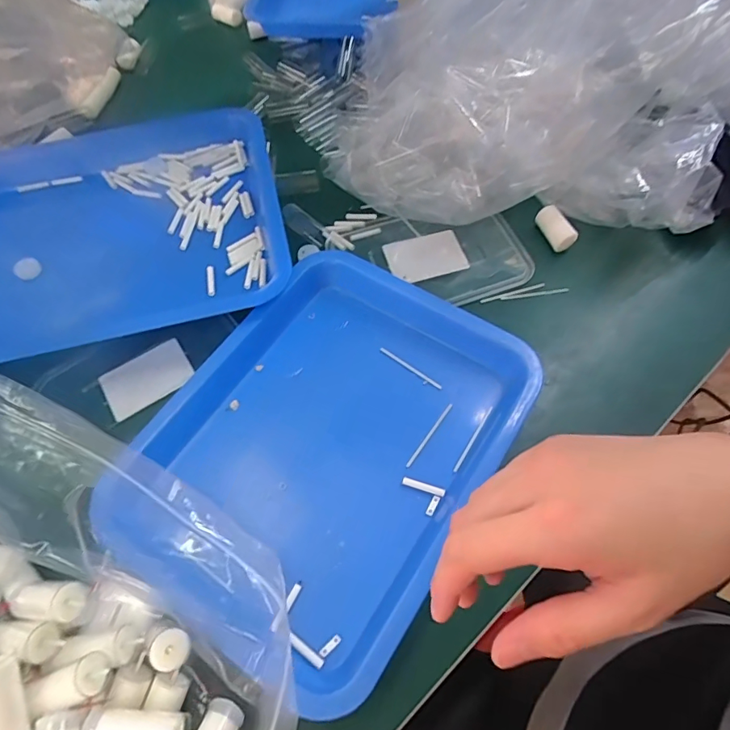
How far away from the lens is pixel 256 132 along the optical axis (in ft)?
1.58

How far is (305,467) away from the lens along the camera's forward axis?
1.335 ft

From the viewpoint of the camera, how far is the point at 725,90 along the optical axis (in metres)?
0.47

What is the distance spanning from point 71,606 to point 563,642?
0.822 feet

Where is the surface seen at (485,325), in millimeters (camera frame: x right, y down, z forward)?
(95, -31, 378)

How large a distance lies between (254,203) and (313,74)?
0.761 ft

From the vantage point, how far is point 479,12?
50.7cm

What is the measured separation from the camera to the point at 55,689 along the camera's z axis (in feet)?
0.84

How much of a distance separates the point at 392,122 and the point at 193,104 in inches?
12.93

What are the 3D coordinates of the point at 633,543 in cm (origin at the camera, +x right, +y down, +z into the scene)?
(9.6, 6.4, 17.2)

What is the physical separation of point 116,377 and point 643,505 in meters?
0.39

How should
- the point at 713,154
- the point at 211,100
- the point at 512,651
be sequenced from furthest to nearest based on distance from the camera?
1. the point at 211,100
2. the point at 713,154
3. the point at 512,651

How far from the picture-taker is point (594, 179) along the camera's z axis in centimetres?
43.5

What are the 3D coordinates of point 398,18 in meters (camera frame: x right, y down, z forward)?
(0.030, -0.313, 0.434)

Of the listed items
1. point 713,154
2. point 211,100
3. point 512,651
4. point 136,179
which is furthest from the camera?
point 211,100

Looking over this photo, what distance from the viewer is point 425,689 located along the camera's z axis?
0.949ft

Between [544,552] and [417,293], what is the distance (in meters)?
0.25

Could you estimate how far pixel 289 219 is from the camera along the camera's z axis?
0.48m

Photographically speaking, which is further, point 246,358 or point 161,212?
point 161,212

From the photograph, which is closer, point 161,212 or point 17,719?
point 17,719

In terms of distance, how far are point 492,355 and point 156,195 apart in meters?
0.36

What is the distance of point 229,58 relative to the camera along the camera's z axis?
0.62m

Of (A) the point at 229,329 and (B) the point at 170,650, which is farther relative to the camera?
(A) the point at 229,329
